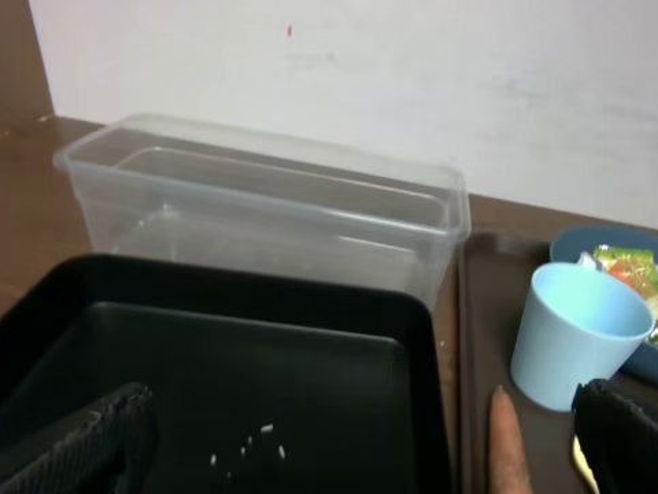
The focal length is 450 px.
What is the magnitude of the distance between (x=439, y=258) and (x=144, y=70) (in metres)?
0.509

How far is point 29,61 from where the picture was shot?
0.638 m

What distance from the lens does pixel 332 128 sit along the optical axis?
60.1cm

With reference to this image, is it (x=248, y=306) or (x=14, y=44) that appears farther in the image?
(x=14, y=44)

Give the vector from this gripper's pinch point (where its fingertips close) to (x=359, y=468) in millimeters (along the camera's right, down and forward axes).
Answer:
(12, 95, 162)

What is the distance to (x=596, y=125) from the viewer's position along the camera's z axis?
20.50 inches

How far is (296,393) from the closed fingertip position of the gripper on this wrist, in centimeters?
21.5

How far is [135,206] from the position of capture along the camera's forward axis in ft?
1.163

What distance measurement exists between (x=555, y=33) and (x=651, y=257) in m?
0.272

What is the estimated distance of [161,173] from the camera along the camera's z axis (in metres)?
0.470

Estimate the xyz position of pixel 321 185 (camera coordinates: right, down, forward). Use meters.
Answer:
(-0.006, -0.060, 0.444)

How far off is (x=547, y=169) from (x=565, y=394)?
36.3 centimetres

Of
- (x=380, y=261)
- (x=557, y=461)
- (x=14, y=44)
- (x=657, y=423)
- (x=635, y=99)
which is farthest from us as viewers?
(x=14, y=44)

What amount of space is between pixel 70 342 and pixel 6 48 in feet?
1.603

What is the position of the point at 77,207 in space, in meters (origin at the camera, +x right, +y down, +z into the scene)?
(-0.259, -0.040, 0.479)

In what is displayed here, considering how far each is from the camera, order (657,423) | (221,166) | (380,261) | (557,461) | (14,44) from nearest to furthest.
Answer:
(657,423), (557,461), (380,261), (221,166), (14,44)

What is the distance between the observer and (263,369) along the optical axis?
314 mm

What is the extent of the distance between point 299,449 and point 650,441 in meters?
0.230

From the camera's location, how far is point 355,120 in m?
0.588

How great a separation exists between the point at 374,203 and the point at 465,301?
0.130m

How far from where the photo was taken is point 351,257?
34.1cm

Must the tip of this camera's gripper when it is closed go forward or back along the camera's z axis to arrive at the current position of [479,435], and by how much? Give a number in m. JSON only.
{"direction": "forward", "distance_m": 0.186}

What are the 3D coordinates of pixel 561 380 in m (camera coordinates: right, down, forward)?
(0.154, 0.088, 0.281)

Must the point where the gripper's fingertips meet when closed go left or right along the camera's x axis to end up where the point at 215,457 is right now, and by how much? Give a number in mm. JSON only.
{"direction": "left", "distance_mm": 70}

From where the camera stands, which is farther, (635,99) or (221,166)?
(635,99)

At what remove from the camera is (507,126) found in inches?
21.52
